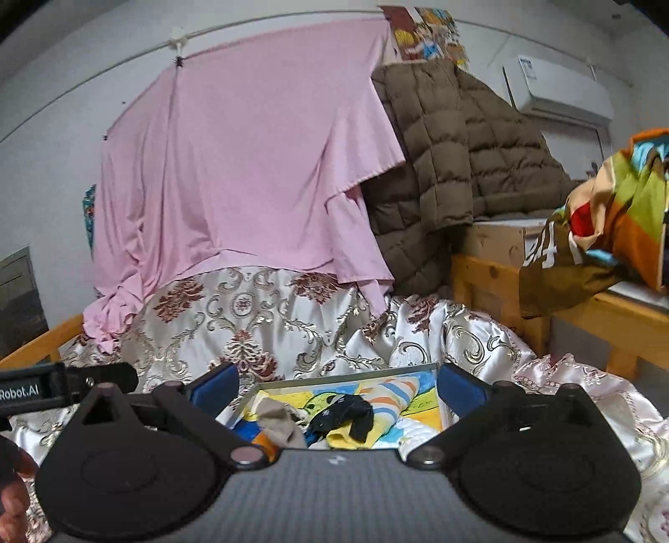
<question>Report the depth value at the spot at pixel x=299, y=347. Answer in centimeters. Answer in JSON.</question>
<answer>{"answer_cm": 62.8}</answer>
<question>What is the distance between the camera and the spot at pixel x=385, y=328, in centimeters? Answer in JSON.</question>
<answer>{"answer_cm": 69.5}</answer>
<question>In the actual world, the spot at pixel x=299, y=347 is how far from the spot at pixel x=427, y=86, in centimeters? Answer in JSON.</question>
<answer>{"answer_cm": 68.2}</answer>
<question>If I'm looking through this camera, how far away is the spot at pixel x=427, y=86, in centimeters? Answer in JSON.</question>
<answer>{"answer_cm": 61.5}</answer>
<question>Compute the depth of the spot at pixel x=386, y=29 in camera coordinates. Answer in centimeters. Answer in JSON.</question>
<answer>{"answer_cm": 93.4}</answer>
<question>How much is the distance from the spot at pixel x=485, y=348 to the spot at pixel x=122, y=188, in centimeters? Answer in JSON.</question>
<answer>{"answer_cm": 127.9}</answer>
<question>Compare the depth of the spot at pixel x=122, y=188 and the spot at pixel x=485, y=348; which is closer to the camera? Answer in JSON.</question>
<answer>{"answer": "spot at pixel x=485, y=348"}</answer>
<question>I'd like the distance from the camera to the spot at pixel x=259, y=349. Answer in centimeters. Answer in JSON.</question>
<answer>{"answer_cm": 62.6}</answer>
